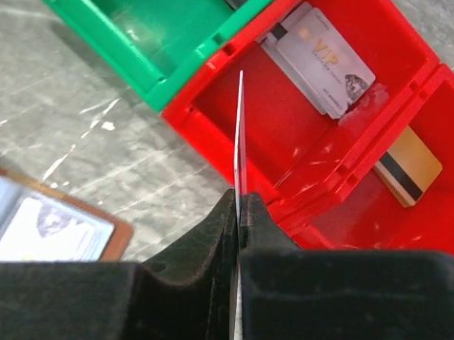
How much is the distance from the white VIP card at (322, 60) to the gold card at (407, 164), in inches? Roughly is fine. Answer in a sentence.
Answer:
distance from the white VIP card at (322, 60) to the gold card at (407, 164) is roughly 5 in
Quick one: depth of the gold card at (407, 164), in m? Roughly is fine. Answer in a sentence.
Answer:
From where the picture was taken, the gold card at (407, 164) is about 0.35 m away.
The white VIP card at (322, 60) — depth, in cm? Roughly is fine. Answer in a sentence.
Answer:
Along the camera's viewing axis, the white VIP card at (322, 60) is 33 cm out.
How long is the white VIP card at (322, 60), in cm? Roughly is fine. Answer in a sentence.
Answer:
In real life, the white VIP card at (322, 60) is about 9 cm long.
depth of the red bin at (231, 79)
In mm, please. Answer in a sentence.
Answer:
The range from the camera to the red bin at (231, 79) is 320 mm.
